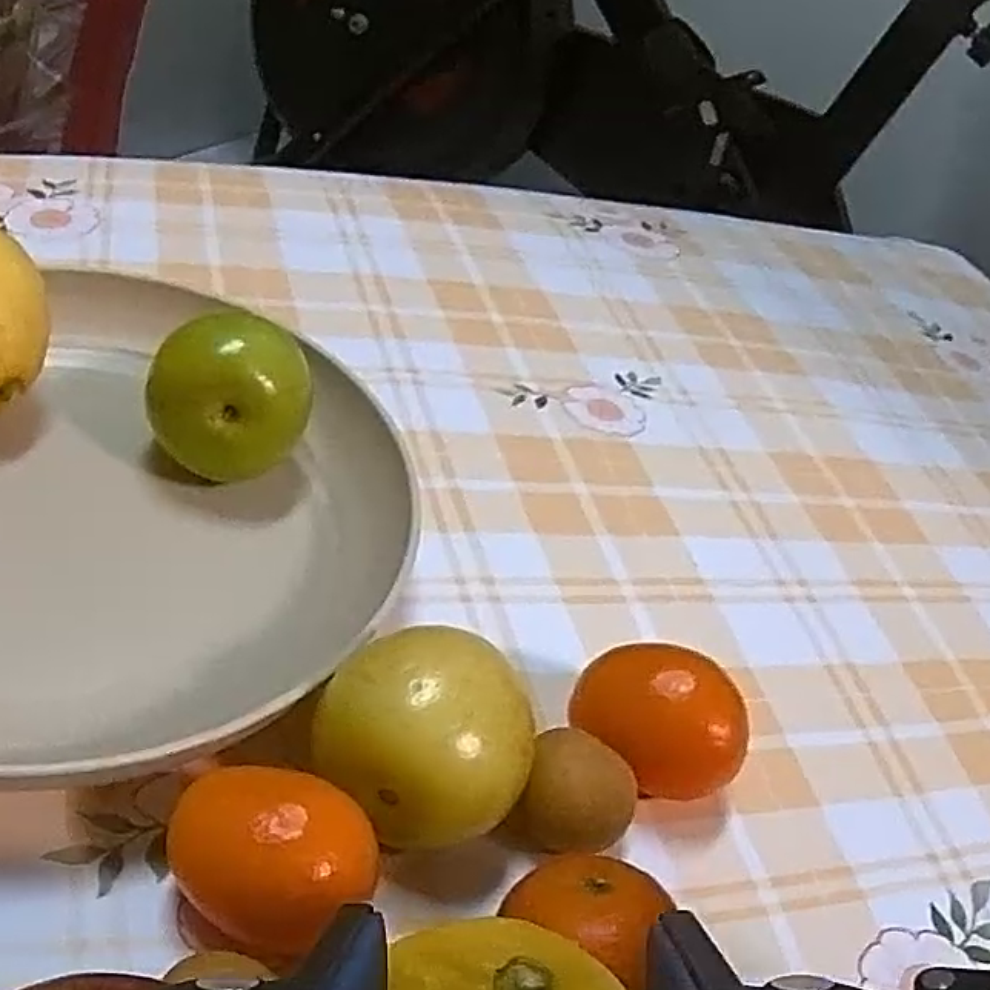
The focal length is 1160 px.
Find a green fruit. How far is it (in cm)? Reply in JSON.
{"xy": [426, 721], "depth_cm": 22.6}
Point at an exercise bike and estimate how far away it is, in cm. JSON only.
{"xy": [418, 42], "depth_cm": 126.4}
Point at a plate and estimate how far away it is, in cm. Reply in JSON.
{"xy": [68, 611], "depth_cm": 26.4}
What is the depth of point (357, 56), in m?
1.318
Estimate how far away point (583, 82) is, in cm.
123.5
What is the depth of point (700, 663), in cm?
26.8
